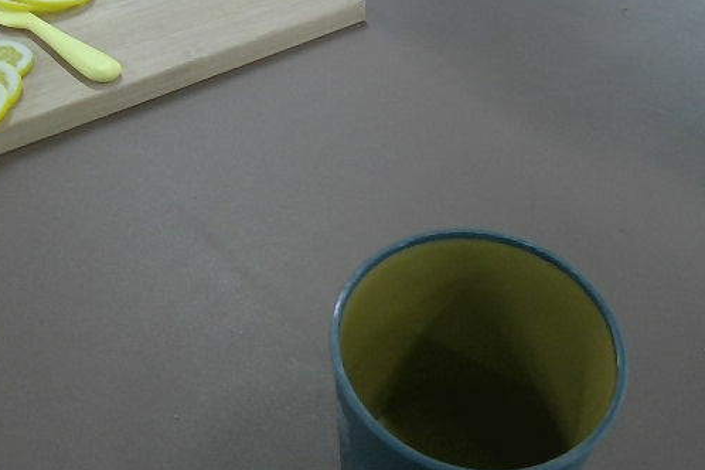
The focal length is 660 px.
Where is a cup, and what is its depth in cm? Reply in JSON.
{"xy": [479, 354], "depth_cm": 24.7}
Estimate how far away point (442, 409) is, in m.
0.264
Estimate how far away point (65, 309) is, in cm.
30.1
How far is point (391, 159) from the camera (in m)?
0.394
